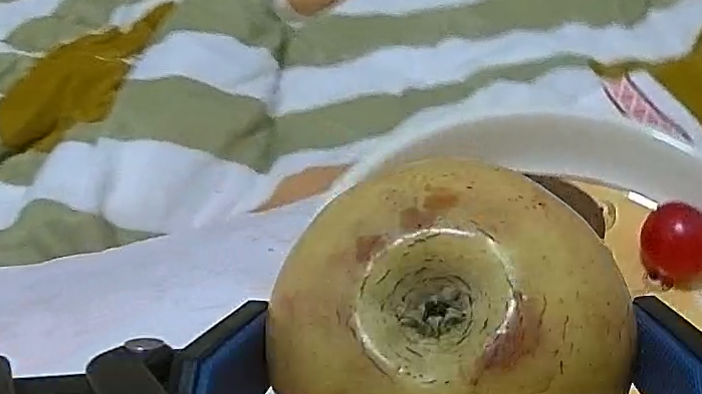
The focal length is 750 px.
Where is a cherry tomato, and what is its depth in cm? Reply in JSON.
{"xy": [679, 247], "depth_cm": 28.8}
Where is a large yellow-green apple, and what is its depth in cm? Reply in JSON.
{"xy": [450, 319], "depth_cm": 11.3}
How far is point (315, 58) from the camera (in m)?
0.73
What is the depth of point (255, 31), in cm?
69.5
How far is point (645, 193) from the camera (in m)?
0.33
